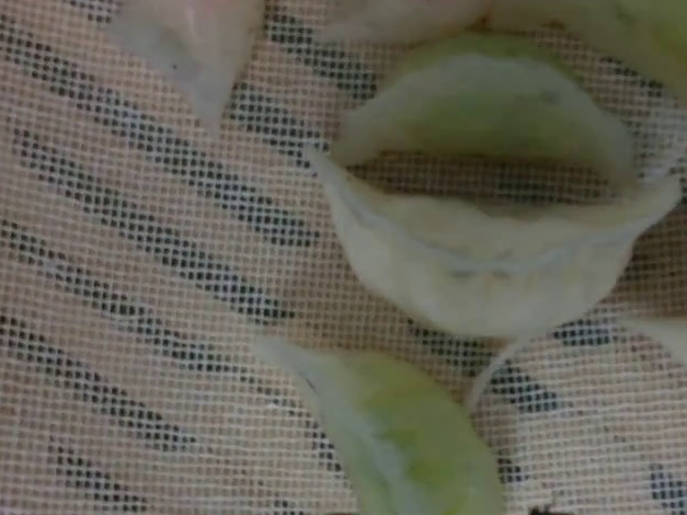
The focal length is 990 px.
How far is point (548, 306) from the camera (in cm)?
15.3
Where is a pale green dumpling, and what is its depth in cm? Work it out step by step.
Pixel: (479, 95)
Edge pixels: (483, 155), (493, 36)
Size in the image = √((493 − 483)² + (155 − 36)²) = 119 px
Physical size ≈ 2.0 cm
Depth = focal length × physical size / size in the image = 990 × 2.0 / 119 = 16.6 cm
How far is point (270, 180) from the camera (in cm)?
16.9
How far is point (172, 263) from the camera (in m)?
0.169
